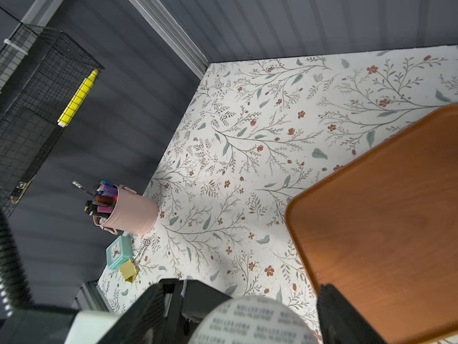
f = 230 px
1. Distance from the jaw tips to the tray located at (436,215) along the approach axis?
Roughly 0.173 meters ahead of the tips.
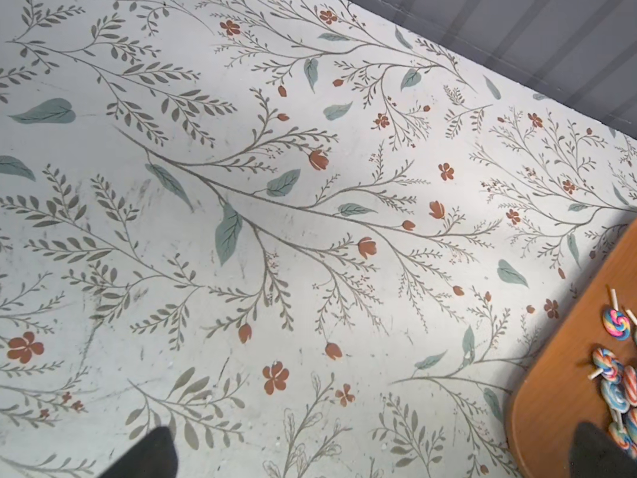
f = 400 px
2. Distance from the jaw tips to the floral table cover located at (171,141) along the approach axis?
Roughly 0.202 meters ahead of the tips.
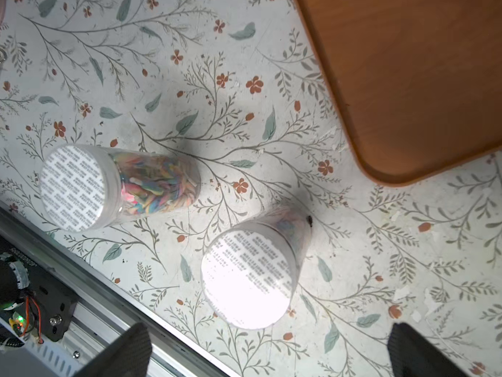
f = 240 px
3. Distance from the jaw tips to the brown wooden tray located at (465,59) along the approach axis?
Roughly 0.166 meters ahead of the tips.
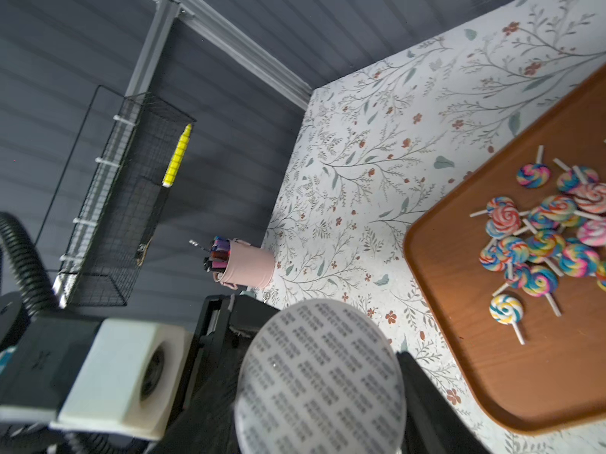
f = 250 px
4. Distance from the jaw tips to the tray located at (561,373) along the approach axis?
Roughly 0.076 meters ahead of the tips.
